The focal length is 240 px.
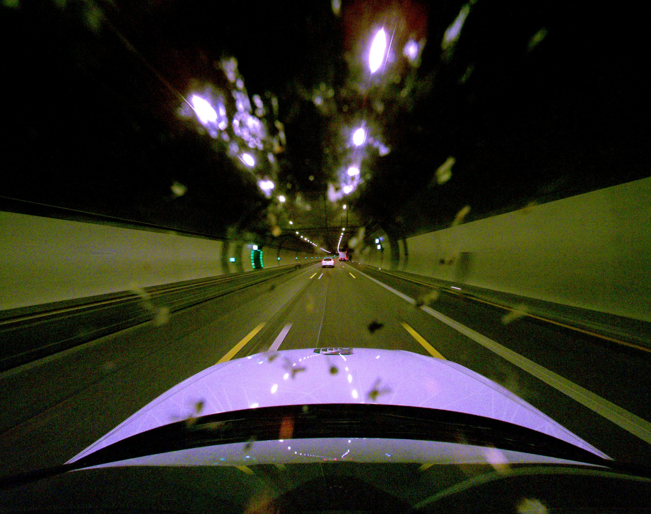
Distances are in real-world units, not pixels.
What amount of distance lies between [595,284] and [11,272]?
55.0ft

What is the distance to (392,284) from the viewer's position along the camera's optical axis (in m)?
13.3

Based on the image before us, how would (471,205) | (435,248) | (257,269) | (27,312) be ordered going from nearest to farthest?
(27,312) → (471,205) → (435,248) → (257,269)

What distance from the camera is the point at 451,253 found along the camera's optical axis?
1383cm

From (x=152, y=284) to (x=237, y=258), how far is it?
39.6 ft

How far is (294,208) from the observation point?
28.1 m

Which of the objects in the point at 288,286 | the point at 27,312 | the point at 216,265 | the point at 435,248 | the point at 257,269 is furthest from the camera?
the point at 257,269

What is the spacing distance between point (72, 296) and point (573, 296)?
1657cm

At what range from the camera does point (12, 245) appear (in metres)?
7.67

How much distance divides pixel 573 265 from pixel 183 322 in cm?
1043

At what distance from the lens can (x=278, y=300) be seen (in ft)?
28.7

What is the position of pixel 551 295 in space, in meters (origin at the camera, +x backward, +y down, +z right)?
(-7.25, 1.16, 6.59)

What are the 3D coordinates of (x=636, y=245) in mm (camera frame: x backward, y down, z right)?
(-5435, -221, 6829)

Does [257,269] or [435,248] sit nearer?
[435,248]

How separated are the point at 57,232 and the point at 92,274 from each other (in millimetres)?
2072

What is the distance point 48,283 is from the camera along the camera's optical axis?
8.56 m

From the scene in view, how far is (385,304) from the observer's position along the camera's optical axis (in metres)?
7.72

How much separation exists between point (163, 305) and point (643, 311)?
1116cm

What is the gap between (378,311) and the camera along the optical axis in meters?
6.73

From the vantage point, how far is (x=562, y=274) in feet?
23.2

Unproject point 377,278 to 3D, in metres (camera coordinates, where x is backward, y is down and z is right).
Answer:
(-16.94, 1.58, 3.28)

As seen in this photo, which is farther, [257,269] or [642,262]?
[257,269]
